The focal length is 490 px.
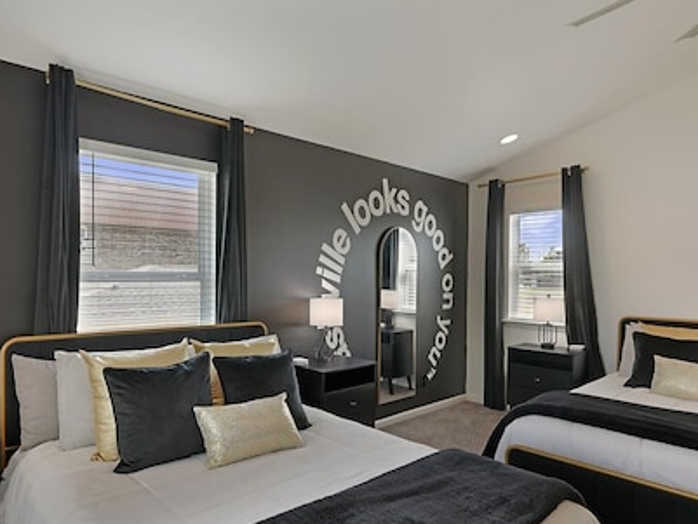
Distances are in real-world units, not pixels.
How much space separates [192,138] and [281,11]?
1070mm

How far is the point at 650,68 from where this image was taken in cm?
402

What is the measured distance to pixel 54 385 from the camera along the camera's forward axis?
2241 mm

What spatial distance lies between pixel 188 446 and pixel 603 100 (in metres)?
4.25

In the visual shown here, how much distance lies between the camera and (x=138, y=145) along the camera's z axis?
292 centimetres

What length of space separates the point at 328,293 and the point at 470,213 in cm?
234

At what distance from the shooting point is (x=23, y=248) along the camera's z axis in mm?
2435

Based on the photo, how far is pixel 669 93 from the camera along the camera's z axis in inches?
175

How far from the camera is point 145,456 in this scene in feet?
6.24

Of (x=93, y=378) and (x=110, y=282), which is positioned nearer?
(x=93, y=378)

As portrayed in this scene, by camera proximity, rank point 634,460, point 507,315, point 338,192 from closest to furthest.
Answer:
point 634,460 → point 338,192 → point 507,315

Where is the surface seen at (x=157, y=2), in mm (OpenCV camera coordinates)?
(-893, -1196, 2257)

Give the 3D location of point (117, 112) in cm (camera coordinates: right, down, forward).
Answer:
(-137, -88, 283)

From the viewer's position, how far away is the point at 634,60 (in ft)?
12.4

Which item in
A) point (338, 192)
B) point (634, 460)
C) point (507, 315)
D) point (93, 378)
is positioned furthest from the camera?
point (507, 315)

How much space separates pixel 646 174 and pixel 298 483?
4.20 metres

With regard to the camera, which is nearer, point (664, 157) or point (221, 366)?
point (221, 366)

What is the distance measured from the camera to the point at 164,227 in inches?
121

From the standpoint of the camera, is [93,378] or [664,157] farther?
[664,157]

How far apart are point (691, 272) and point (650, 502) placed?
8.27 ft

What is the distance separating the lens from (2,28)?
2208mm

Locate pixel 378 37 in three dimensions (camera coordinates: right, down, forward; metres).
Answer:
(0.15, -1.27, 2.86)

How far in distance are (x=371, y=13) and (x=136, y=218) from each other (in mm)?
1784
